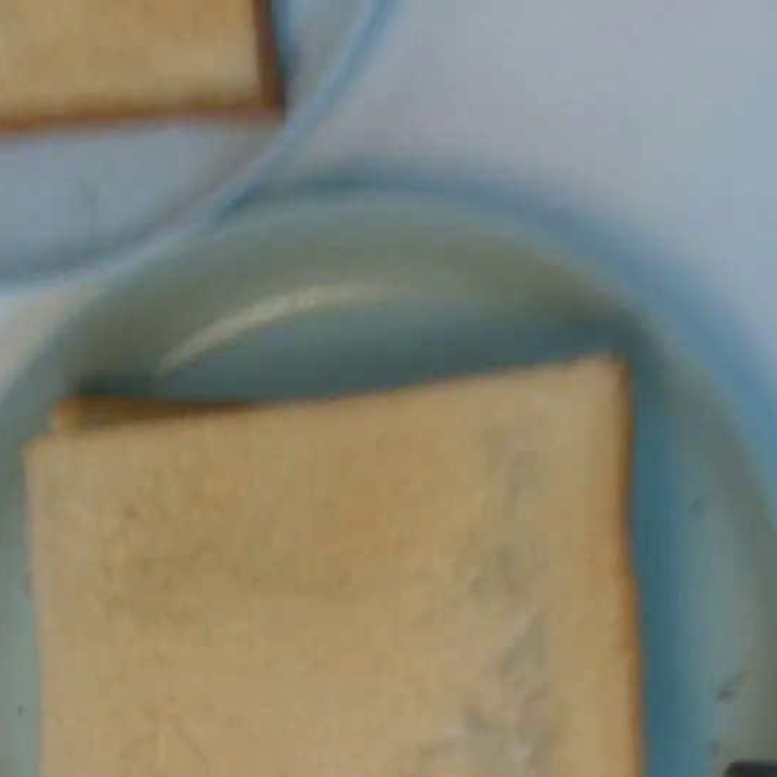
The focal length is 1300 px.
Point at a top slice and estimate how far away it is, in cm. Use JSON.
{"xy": [334, 695], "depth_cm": 26.4}
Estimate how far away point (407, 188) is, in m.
0.303
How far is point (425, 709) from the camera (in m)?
0.265
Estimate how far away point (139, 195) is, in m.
0.306
